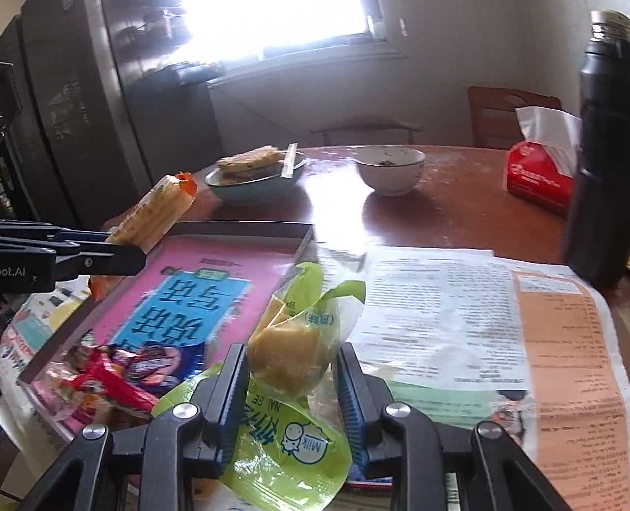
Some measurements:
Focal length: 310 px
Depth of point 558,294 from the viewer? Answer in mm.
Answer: 232 mm
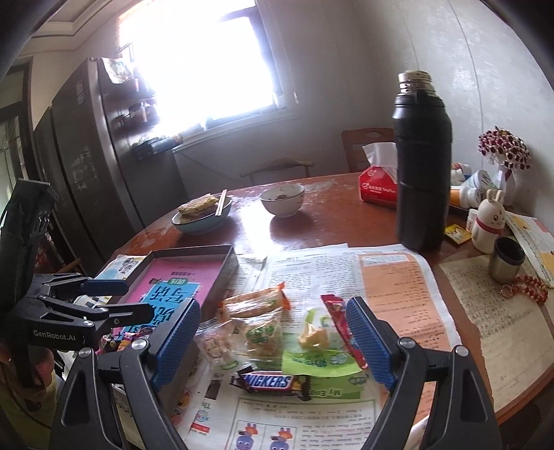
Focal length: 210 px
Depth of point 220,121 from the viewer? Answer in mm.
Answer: 1282 mm
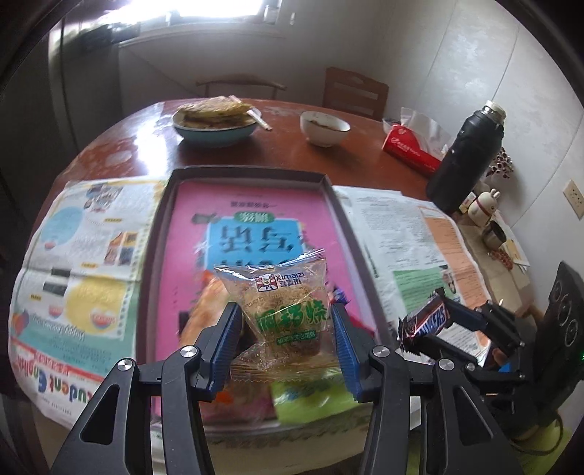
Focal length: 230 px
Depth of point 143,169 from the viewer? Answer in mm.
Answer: 316 mm
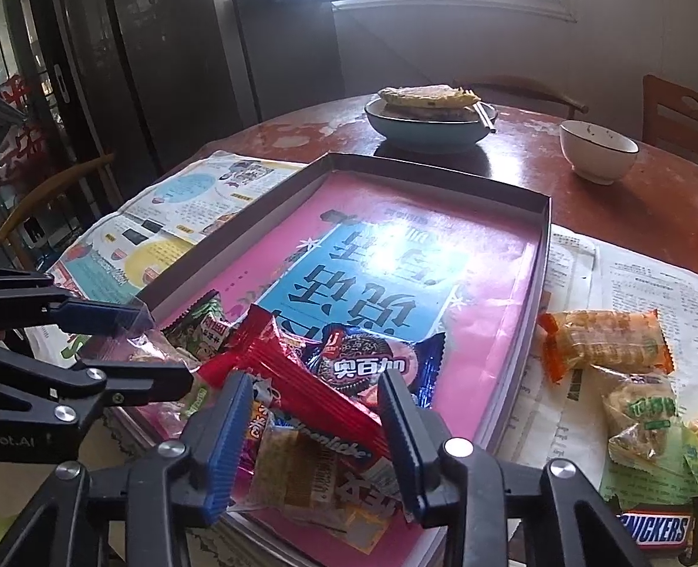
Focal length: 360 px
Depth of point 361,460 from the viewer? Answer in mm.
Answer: 119 mm
